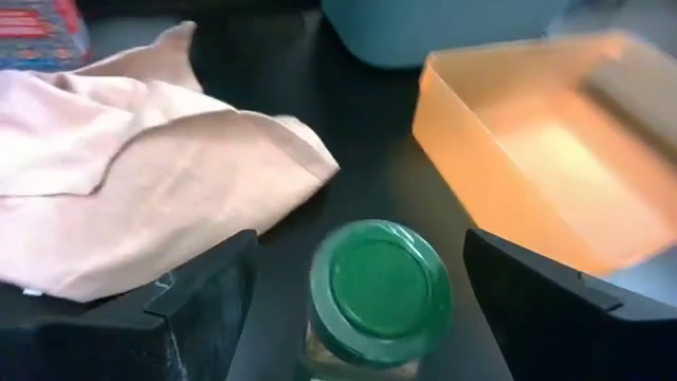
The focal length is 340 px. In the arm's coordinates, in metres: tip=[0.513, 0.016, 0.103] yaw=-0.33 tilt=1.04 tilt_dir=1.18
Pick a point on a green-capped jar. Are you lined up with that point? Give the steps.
Green-capped jar: at (380, 291)
Where the gripper would land if lowered vertically: (368, 247)
Gap right in the picture ~ 0.003 m
Gap up in the picture ~ -0.014 m
Picture right, in the arm's axes = (cos(yaw), sin(yaw)) = (cos(-0.33), sin(-0.33)) = (0.946, -0.324)
Picture up, in the arm's axes = (-sin(yaw), cos(yaw)) = (0.324, 0.946)
Move = gap right * picture right + gap up * picture up = 0.003 * (0.946, -0.324) + (-0.014) * (0.324, 0.946) = (-0.002, -0.014) m
Target = tip + move = (0.513, 0.016) + (-0.002, -0.014) = (0.511, 0.002) m
Length of the move = sqrt((-0.002)**2 + (-0.014)**2) = 0.014 m
Lined up (within 0.02 m)? 0.014 < 0.02, so yes
